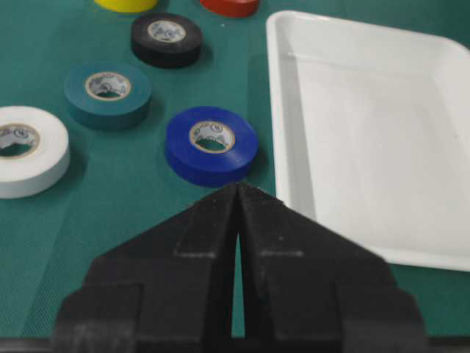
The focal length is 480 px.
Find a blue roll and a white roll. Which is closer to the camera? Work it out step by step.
Blue roll: pixel (206, 167), depth ~ 35.1 cm
White roll: pixel (28, 173), depth ~ 31.6 cm
Depths: 31.6 < 35.1
Closer: white roll
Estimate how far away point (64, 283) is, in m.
0.29
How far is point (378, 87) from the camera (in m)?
0.49
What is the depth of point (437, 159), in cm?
43.2
